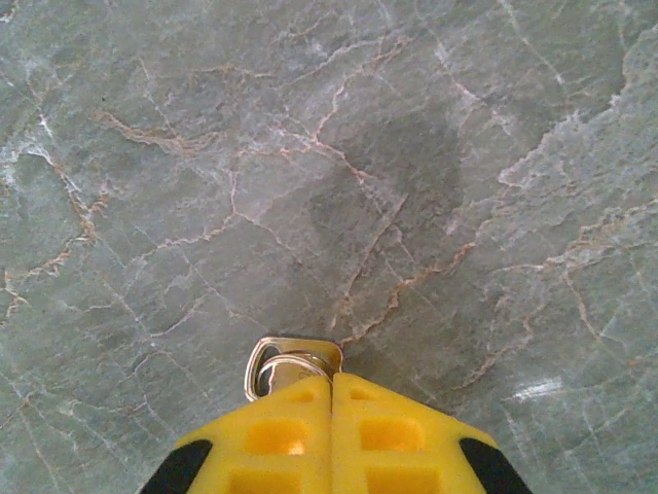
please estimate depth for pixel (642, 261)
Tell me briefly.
The estimated depth of pixel (642, 261) from the camera is 0.085 m.
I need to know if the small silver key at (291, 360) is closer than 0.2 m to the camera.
Yes.
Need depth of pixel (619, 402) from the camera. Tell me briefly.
Pixel (619, 402) sits 0.091 m from the camera.
